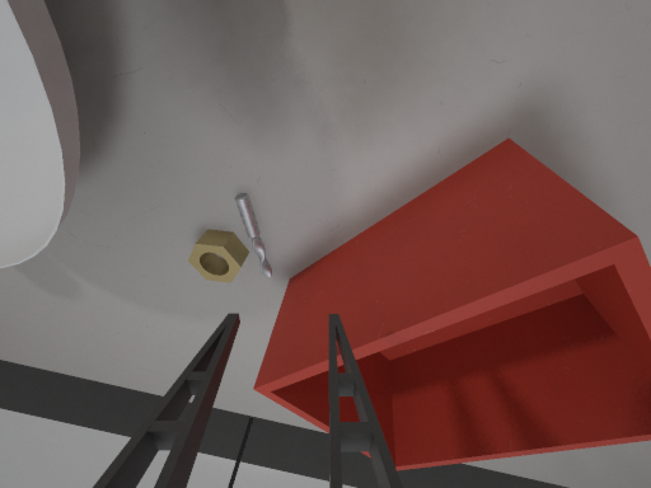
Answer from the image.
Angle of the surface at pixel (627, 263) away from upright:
90°
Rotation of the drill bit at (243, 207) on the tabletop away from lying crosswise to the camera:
83°
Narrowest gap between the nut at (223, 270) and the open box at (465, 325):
42 millimetres
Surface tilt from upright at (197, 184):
90°
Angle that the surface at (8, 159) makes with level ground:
39°
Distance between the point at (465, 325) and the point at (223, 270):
217 millimetres
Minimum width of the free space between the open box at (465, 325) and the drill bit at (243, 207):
15 millimetres
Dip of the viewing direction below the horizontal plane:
53°
